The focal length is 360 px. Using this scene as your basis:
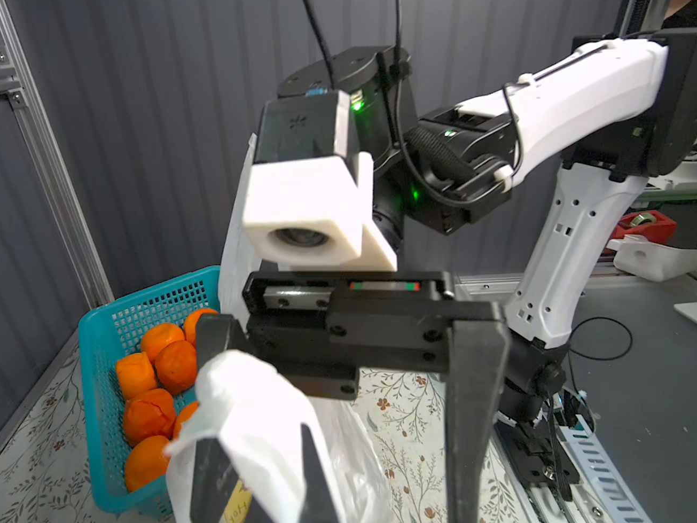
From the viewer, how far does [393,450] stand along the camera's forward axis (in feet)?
1.71

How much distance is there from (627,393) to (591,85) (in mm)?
498

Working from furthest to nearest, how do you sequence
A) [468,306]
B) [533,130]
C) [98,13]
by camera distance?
[98,13]
[533,130]
[468,306]

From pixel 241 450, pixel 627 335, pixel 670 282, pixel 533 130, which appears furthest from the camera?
pixel 670 282

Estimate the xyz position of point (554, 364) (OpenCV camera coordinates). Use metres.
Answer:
(0.236, 0.112, 0.481)

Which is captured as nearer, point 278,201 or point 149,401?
point 278,201

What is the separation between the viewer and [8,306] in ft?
1.68

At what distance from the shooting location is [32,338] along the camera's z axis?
56.7 cm

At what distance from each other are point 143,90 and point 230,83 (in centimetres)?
15.5

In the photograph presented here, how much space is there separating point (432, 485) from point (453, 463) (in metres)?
0.42

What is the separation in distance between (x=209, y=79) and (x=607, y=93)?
53.0 cm

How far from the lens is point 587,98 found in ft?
1.00

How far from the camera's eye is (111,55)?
52.7 cm

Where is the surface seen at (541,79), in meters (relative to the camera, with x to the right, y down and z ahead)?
(0.151, -0.138, 0.313)

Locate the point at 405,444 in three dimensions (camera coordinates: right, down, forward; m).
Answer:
(0.071, 0.234, 0.527)

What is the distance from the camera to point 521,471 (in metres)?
0.51

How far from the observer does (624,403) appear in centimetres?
60.8

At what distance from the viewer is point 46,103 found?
1.798ft

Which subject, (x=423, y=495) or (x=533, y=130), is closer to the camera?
(x=533, y=130)

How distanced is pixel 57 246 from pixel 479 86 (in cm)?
83.2

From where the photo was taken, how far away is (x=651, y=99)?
0.34 meters

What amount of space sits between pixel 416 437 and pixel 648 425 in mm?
317

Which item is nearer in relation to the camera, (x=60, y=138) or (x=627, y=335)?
(x=60, y=138)
